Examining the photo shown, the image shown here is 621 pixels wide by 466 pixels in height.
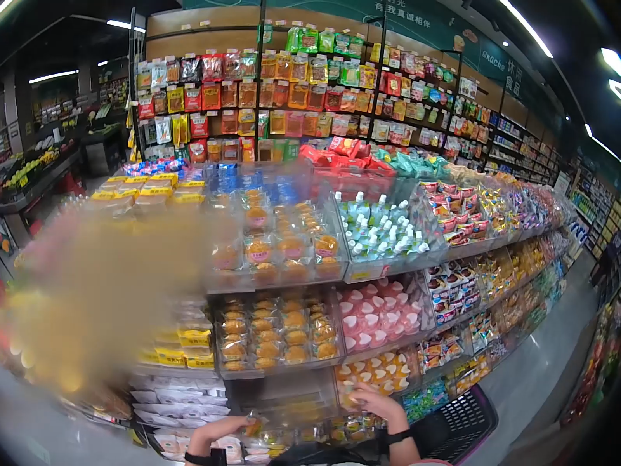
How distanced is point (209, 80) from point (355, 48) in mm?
1373

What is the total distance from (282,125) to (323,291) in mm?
1905

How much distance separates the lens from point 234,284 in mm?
471

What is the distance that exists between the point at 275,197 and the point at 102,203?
0.524m

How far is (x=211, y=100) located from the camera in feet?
5.664

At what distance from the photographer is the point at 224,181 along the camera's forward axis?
2.405ft

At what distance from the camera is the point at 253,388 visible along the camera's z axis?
2.348ft

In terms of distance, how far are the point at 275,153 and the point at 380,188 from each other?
1.758 metres

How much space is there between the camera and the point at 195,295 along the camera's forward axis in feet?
1.455

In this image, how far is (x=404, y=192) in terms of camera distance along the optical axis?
78.4 centimetres

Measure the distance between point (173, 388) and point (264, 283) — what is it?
428mm

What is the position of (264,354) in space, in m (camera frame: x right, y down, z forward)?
(-0.100, 0.281, 0.495)

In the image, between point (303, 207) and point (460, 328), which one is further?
point (460, 328)

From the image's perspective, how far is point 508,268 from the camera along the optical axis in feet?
2.774

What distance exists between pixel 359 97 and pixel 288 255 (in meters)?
2.144

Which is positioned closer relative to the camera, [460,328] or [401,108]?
[460,328]

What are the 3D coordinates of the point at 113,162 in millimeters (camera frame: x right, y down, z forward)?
(-2927, -1033, 2568)

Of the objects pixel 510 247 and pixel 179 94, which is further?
pixel 179 94

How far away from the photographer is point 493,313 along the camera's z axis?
90.1 centimetres

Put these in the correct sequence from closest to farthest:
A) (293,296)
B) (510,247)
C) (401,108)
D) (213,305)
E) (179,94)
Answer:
(213,305)
(293,296)
(510,247)
(179,94)
(401,108)

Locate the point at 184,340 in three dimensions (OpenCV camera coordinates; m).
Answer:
(-0.274, 0.244, 0.439)

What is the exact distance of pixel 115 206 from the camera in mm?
353

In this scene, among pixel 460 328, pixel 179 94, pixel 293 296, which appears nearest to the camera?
pixel 293 296
